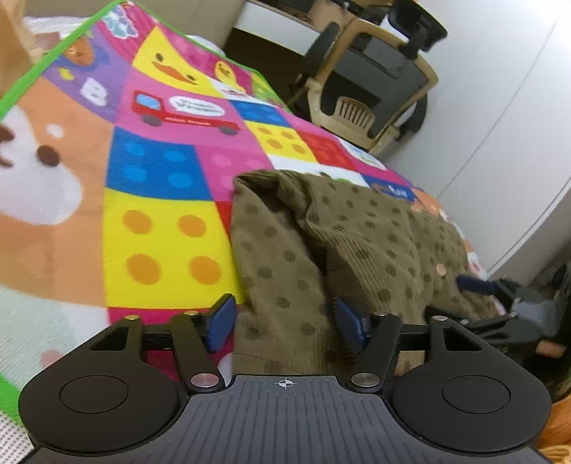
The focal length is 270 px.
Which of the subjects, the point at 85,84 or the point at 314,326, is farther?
the point at 85,84

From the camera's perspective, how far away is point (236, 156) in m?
0.305

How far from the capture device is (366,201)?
265mm

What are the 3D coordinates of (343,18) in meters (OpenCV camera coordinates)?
(0.389, -1.440, 1.393)

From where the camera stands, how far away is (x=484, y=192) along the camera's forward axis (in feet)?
2.516

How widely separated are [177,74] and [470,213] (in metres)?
0.976

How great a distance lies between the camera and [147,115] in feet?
0.917

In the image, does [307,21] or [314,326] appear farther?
[307,21]

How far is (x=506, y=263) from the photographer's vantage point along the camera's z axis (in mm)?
661

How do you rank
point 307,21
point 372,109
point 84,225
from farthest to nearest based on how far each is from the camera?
point 307,21, point 372,109, point 84,225

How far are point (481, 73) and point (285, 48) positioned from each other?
95.9 cm

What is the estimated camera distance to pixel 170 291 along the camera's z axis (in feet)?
0.485

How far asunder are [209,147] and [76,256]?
0.212 meters

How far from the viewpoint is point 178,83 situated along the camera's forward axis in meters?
0.407

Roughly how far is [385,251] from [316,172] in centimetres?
19.5

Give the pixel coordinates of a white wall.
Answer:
(510, 104)

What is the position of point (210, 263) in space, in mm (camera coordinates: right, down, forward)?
(-51, 22, 183)

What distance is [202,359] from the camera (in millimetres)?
69
